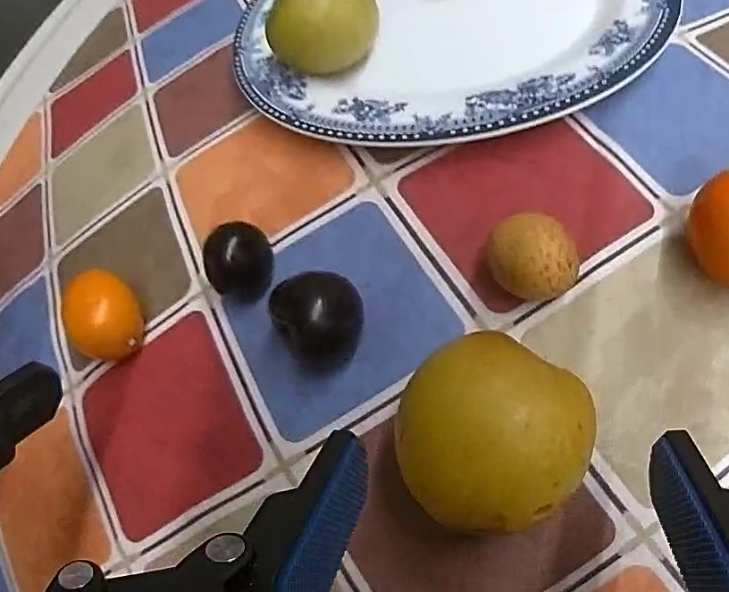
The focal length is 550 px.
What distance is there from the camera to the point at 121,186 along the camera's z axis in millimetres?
250

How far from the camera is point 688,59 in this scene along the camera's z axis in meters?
0.190

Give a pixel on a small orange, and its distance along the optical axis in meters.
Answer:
(101, 316), 0.187 meters

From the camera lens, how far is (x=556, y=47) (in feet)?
0.677

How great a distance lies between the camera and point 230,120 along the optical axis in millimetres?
245

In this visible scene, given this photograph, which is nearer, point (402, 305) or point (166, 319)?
point (402, 305)

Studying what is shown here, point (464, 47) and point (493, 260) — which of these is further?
point (464, 47)

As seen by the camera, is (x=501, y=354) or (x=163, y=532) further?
(x=163, y=532)

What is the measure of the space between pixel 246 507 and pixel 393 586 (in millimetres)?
53

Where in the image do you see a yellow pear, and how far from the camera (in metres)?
[497, 432], 0.110 metres

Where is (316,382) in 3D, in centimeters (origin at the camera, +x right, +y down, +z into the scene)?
(-1.6, 2.7, 17.5)

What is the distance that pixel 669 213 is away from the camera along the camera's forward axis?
163 mm

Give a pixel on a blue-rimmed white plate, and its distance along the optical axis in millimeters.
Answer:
(501, 70), 207 millimeters

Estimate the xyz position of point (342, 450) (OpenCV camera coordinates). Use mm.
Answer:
(-5, 32, 111)

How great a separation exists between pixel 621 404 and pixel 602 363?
0.014 meters

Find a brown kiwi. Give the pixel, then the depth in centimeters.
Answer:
(532, 255), 14.9 centimeters

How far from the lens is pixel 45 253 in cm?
25.0

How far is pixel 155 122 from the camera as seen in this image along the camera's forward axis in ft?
0.867

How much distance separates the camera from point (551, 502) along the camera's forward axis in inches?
4.40

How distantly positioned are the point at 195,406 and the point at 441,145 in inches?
5.14

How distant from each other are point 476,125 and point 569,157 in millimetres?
36
